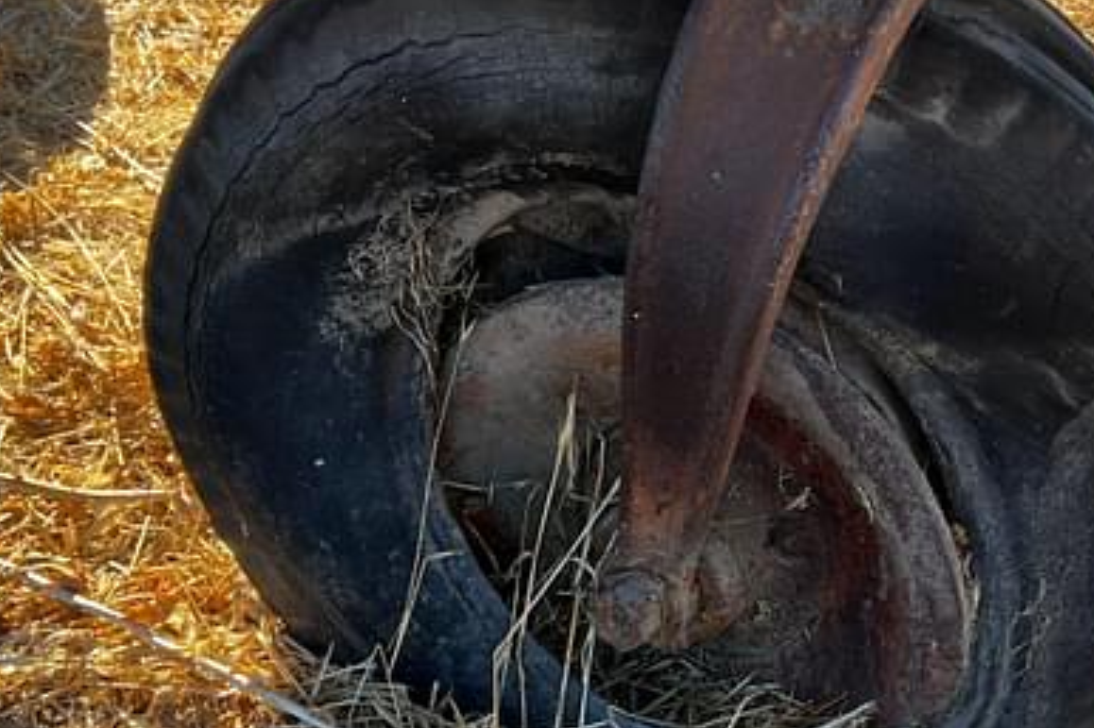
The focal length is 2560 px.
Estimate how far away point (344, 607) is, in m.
1.524
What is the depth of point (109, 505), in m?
1.727
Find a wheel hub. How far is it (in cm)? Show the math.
Location: (775, 531)
Endpoints: (457, 361), (967, 633)
Size in the image = √((967 - 457)² + (633 - 361)²) = 578 px
Real size ≈ 33.0 cm
Distance from the camera = focal length × real size / size in the image = 2560 × 33.0 / 578 = 146.2 cm
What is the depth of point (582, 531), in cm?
151.1
